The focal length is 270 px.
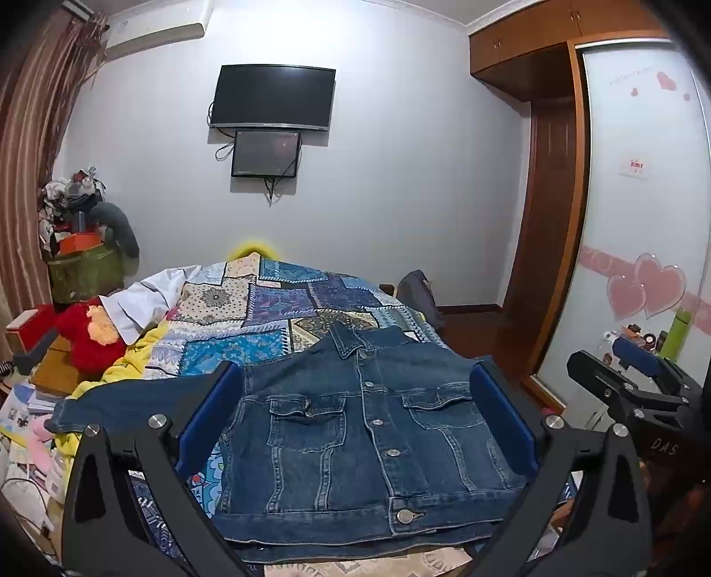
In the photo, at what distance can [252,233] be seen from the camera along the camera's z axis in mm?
1637

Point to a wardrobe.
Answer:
(640,200)

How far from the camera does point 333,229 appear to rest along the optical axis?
1768mm

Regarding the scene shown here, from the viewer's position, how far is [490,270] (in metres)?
2.25

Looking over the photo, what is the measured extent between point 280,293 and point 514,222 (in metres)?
2.20

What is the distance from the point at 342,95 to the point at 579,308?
6.079ft

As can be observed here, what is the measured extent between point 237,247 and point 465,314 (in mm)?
1911

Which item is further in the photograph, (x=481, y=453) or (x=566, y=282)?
(x=566, y=282)

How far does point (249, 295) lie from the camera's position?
2.763 feet

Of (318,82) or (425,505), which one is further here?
(318,82)

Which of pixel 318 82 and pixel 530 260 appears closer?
pixel 318 82

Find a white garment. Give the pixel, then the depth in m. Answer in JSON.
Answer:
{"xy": [142, 298], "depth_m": 0.683}

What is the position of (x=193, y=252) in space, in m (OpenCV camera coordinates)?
(-1.068, -0.222, 1.564)

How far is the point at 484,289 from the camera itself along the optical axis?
7.562 feet

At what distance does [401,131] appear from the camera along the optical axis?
5.374ft

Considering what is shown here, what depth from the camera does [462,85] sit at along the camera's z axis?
160.1 cm

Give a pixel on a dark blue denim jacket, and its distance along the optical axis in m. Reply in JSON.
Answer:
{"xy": [356, 426], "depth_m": 0.387}

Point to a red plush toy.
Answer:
(89, 337)

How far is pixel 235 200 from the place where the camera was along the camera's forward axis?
1.54 meters

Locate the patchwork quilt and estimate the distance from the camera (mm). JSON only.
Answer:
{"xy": [249, 311], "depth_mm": 777}

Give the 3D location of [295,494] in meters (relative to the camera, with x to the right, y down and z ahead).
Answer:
(-0.067, 0.231, 0.232)

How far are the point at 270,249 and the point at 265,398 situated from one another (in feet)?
4.58

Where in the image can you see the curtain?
(27, 178)
